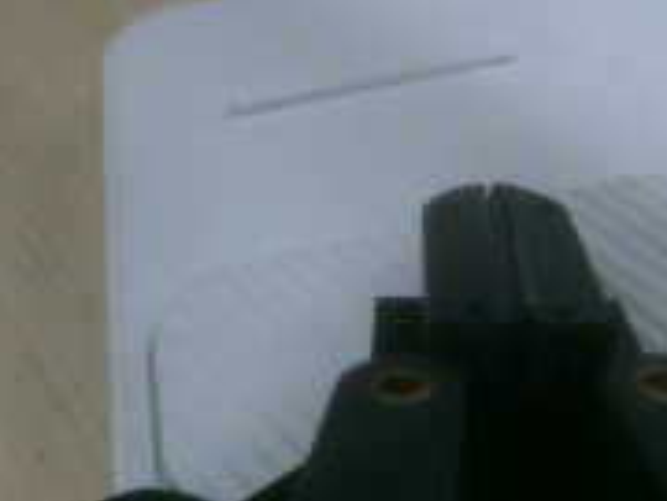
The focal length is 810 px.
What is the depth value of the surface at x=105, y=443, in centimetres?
Somewhere near 13.2 centimetres.
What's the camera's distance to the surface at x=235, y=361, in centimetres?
It's 10.4 centimetres away.
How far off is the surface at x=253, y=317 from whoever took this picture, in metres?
The surface at x=253, y=317 sits about 0.110 metres away.
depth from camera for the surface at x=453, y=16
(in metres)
Close to 0.168 metres.
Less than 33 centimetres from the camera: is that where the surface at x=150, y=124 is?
Yes.
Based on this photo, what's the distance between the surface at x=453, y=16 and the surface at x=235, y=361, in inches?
3.9 inches or so.
